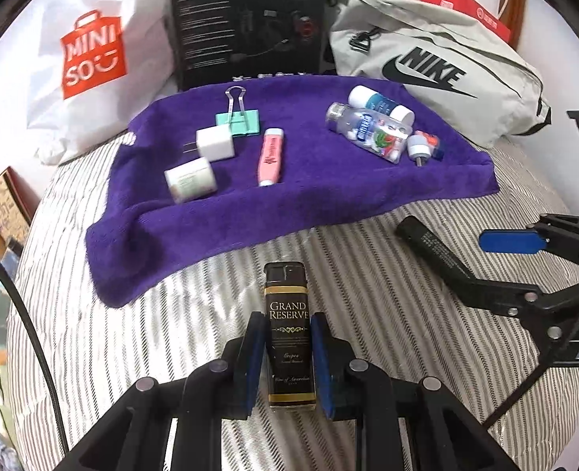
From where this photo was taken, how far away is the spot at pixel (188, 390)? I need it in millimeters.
Roughly 59 mm from the viewpoint.

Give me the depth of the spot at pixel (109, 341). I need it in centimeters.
Close to 11.3 cm.

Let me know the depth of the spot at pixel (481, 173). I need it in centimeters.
17.3 cm, roughly.

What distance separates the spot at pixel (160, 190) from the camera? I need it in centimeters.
Looks like 15.5 cm.

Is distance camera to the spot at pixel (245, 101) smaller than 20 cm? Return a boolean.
False

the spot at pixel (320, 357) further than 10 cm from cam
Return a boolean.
False

